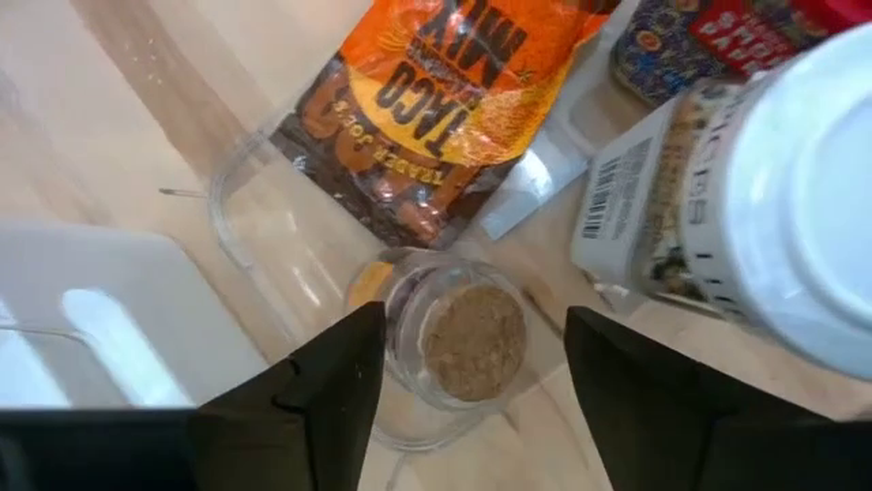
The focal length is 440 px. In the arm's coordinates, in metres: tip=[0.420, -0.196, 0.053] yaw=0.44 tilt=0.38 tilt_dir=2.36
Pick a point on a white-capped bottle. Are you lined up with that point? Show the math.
White-capped bottle: at (777, 205)
Spot straight below the gripper: (477, 322)
Gap right in the picture ~ 0.039 m
Gap up in the picture ~ 0.024 m
Picture right, in the arm's axes = (cos(yaw), sin(yaw)) = (cos(0.44), sin(0.44)) = (0.905, 0.426)
Picture up, in the arm's axes = (-sin(yaw), cos(yaw)) = (-0.426, 0.905)
Move = gap right * picture right + gap up * picture up = 0.039 * (0.905, 0.426) + 0.024 * (-0.426, 0.905) = (0.025, 0.038) m
Target = tip + move = (0.420, -0.196) + (0.025, 0.038) = (0.445, -0.158) m
Length of the move = sqrt(0.025**2 + 0.038**2) = 0.045 m
Lined up (within 0.02 m)? 0.045 >= 0.02, so no
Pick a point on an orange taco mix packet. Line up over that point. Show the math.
Orange taco mix packet: at (410, 109)
Spot straight below the gripper: (477, 322)
Gap right in the picture ~ -0.026 m
Gap up in the picture ~ 0.069 m
Picture right, in the arm's axes = (cos(yaw), sin(yaw)) = (cos(0.44), sin(0.44)) = (0.905, 0.426)
Picture up, in the arm's axes = (-sin(yaw), cos(yaw)) = (-0.426, 0.905)
Move = gap right * picture right + gap up * picture up = -0.026 * (0.905, 0.426) + 0.069 * (-0.426, 0.905) = (-0.053, 0.051) m
Target = tip + move = (0.420, -0.196) + (-0.053, 0.051) = (0.367, -0.145) m
Length of the move = sqrt((-0.053)**2 + 0.051**2) = 0.074 m
Lined up to begin with (within 0.02 m)? 0.074 >= 0.02, so no
